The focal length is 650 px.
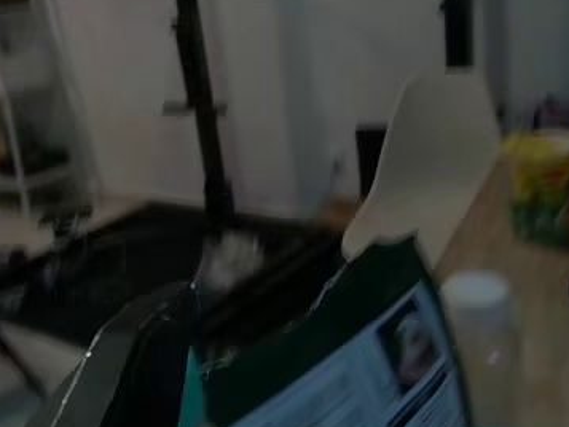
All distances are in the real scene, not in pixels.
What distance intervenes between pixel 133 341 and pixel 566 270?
1.842 ft

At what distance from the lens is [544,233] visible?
2.009 feet

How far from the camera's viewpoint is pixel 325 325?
25.2cm

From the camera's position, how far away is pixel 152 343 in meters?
0.088

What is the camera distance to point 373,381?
0.850 ft

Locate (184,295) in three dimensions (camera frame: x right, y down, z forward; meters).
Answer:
(-0.015, 0.013, 0.103)

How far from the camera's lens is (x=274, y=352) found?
0.237m

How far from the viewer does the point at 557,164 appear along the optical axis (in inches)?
22.69

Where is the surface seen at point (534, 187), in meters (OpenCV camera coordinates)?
(0.236, -0.025, 0.592)

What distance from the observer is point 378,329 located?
0.267m

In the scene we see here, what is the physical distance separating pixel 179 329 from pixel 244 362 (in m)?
0.137

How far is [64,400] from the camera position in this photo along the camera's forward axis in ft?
0.251

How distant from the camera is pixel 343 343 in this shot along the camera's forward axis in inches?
10.02

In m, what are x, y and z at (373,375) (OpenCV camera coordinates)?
(0.036, 0.064, 0.259)
